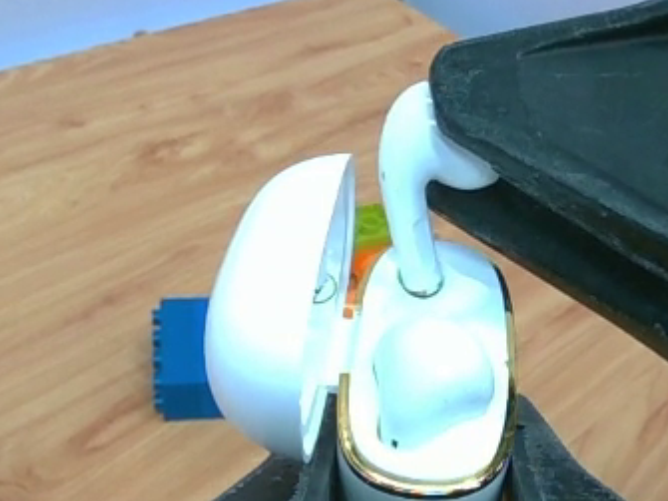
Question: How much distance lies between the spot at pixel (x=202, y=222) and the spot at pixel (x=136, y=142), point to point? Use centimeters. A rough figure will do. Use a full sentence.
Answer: The direct distance between the spot at pixel (x=202, y=222) and the spot at pixel (x=136, y=142) works out to 10 centimeters.

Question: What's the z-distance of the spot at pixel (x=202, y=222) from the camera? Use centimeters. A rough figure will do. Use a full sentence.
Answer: The spot at pixel (x=202, y=222) sits 61 centimeters from the camera.

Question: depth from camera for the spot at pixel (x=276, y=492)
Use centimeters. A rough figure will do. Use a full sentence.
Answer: Along the camera's viewing axis, the spot at pixel (x=276, y=492) is 10 centimeters out.

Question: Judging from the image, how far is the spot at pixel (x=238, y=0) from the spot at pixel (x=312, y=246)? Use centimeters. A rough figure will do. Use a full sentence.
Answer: Measured point to point, the spot at pixel (x=238, y=0) and the spot at pixel (x=312, y=246) are 79 centimeters apart.

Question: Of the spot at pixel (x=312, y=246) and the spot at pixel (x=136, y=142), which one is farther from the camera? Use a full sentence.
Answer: Between the spot at pixel (x=312, y=246) and the spot at pixel (x=136, y=142), the one that lies farther from the camera is the spot at pixel (x=136, y=142).

